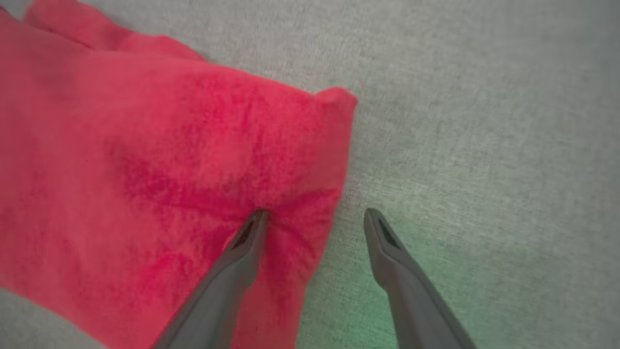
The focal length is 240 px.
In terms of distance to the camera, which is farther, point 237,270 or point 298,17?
point 298,17

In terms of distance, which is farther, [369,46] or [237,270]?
[369,46]

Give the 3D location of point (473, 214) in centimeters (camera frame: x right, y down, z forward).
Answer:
(7.7, 1.9, 10.9)

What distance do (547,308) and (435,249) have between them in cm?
5.6

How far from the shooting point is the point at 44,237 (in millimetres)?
113

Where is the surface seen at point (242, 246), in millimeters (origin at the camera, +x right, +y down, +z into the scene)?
(-23, 25, 82)

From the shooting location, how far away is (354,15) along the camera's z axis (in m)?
0.134

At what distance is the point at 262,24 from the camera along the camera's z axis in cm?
13.5

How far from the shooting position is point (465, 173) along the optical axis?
0.113m

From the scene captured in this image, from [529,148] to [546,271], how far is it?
0.191 ft

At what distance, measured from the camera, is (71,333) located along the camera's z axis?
116mm

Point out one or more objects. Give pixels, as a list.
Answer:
- red cloth (170,170)

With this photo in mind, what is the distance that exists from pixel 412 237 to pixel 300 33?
0.403 ft

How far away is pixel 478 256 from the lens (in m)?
0.105

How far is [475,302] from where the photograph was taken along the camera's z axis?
0.335 ft

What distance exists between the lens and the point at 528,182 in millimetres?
110

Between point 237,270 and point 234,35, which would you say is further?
point 234,35

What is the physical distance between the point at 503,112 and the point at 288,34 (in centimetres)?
12.2
